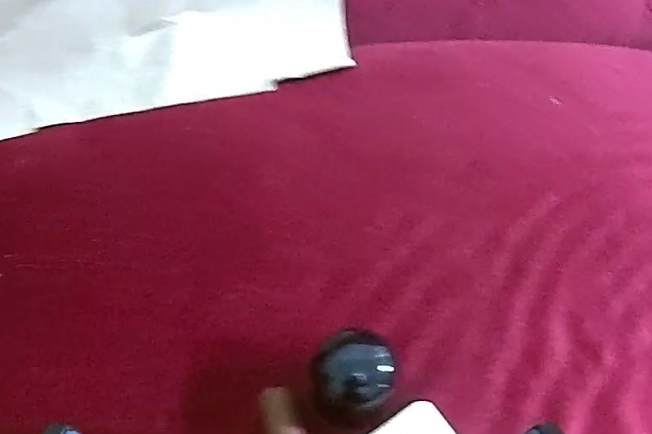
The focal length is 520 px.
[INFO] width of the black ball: 42mm.
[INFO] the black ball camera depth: 212mm.
